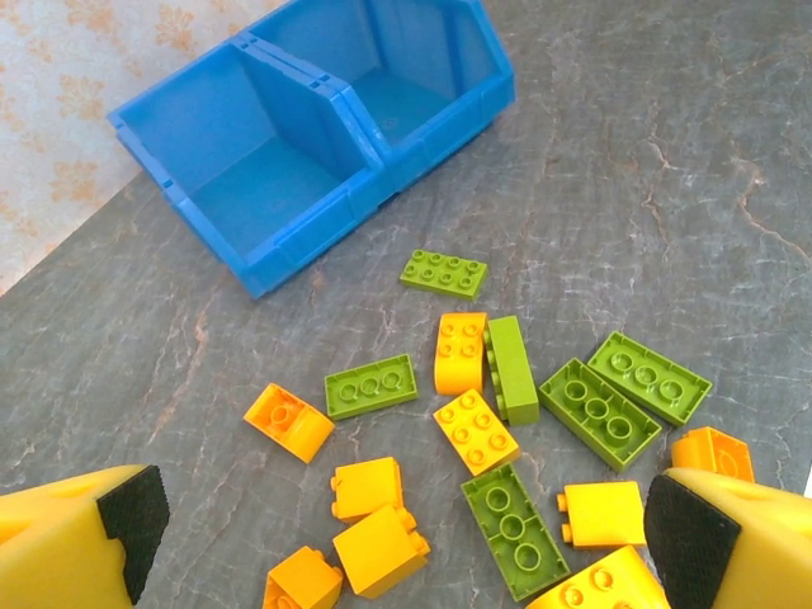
How much should the hand move in the plane at right angles to the fingers to point right at the green brick at (530, 563)?
Right 6.6 centimeters / down 16.4 centimeters
Tell me the distance from the viewpoint to the green brick at (530, 563).
Approx. 26.1 centimeters
